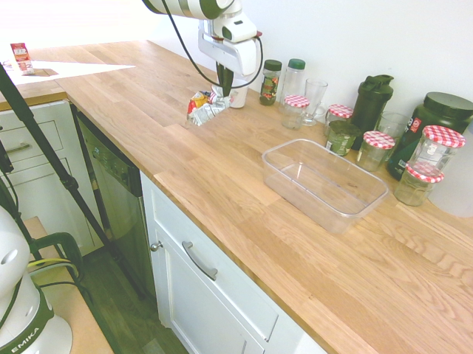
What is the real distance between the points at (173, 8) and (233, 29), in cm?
12.6
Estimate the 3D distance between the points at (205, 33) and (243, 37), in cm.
16.0
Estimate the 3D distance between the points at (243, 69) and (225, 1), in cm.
15.2
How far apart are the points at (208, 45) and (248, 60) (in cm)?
15.3
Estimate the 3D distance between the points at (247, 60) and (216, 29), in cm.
9.5
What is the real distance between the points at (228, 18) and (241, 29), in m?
0.036
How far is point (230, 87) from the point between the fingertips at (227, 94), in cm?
2.8
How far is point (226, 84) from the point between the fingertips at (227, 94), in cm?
4.3
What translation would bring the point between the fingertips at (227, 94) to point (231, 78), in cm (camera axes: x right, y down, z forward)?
1.3, -2.7, -4.7
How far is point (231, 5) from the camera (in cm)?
54.0
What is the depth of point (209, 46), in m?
0.716
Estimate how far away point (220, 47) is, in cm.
68.1
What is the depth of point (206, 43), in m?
0.721
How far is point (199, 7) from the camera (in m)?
0.512
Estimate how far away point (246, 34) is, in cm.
59.9
